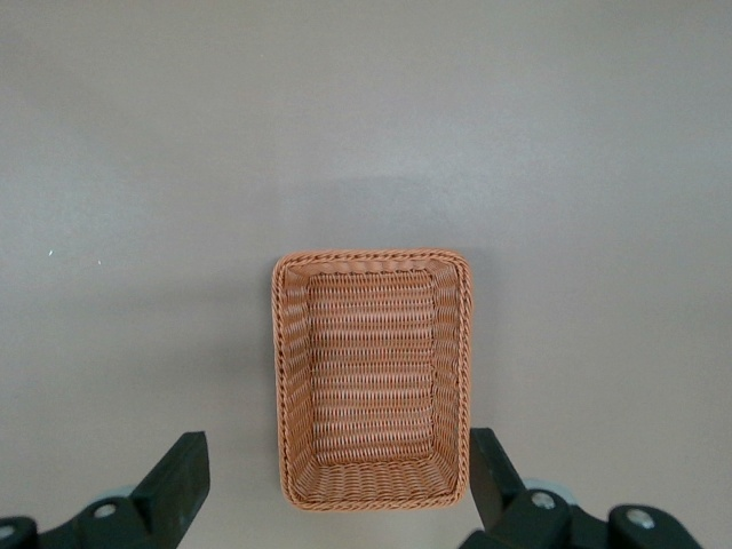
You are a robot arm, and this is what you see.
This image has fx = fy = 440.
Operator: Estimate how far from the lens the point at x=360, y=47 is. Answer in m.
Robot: Somewhere near 0.559 m.
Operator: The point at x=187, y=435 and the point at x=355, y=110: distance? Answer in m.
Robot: Roughly 0.501 m.
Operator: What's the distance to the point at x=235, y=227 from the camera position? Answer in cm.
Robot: Somewhere near 58.6 cm.
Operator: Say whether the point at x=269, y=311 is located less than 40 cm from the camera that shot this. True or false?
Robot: False.
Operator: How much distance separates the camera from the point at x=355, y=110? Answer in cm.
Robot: The camera is 56.8 cm from the point at x=355, y=110.
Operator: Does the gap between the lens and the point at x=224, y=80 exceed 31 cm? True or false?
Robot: True.
